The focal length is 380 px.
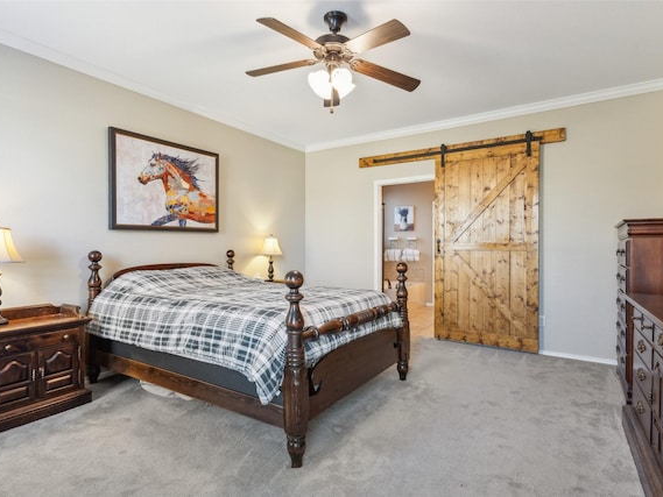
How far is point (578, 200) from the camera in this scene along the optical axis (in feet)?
12.8

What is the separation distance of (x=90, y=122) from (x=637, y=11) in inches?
160

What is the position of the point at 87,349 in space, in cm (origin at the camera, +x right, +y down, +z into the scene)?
(-205, 85, 311)

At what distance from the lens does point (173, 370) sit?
8.36 ft

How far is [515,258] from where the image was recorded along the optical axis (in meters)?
4.19

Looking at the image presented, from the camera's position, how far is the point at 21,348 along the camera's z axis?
236cm

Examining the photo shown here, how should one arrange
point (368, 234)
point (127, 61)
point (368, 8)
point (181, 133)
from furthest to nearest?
point (368, 234) > point (181, 133) > point (127, 61) > point (368, 8)

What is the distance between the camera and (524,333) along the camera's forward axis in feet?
13.6

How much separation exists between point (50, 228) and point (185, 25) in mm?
1855

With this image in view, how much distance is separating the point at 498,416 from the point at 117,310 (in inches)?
113

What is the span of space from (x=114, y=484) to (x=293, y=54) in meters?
3.00

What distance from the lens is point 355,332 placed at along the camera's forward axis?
2615 mm

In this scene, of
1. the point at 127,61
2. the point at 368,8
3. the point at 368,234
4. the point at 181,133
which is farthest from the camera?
the point at 368,234

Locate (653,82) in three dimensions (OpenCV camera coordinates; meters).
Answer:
(2.90, -1.51, 3.52)

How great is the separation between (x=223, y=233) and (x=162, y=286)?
1.38 metres

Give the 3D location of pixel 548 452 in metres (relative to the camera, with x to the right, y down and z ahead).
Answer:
(1.21, 1.14, 2.16)

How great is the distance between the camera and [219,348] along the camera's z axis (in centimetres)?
224

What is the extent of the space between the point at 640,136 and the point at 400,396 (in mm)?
3287

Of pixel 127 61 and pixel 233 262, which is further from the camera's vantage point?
pixel 233 262

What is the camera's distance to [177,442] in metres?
2.19

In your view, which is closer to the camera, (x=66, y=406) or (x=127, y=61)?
(x=66, y=406)

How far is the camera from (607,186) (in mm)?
3768

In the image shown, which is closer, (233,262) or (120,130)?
(120,130)
